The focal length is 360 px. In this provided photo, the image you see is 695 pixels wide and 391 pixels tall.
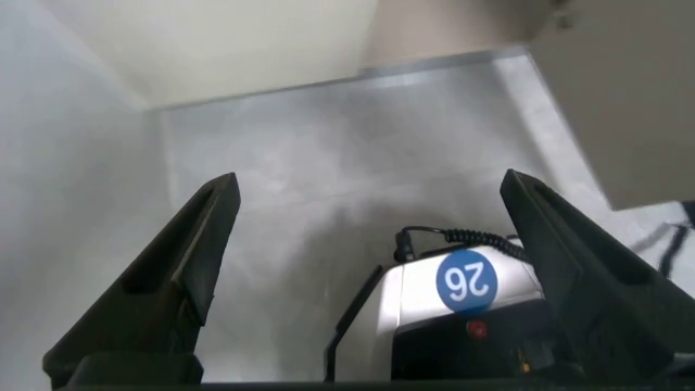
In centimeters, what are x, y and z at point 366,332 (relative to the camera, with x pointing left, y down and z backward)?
(-2.9, 19.4, -52.5)

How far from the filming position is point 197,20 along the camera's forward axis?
42.7cm

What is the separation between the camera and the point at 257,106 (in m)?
0.76

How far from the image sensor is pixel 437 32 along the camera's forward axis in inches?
27.89

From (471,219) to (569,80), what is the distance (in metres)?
0.35

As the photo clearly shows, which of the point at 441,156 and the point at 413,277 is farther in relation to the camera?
the point at 441,156

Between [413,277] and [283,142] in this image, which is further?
[283,142]

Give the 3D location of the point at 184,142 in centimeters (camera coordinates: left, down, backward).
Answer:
(35.4, -12.8, -76.8)

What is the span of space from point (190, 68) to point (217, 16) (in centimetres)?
12.5

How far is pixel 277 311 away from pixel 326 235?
7.37 inches

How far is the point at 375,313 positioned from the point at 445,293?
11.3 centimetres

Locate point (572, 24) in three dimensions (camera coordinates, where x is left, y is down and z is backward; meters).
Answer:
(-0.429, -0.337, -0.666)

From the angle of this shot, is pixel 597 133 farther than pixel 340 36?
Yes

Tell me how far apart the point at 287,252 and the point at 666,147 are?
27.99 inches

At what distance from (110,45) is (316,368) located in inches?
25.52

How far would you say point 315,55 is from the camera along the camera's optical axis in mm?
559

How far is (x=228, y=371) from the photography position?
2.301 ft

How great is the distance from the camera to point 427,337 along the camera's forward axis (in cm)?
52.4

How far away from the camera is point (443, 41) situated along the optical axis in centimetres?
70.7

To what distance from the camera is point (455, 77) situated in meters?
0.83

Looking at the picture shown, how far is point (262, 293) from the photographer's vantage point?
74.4 cm
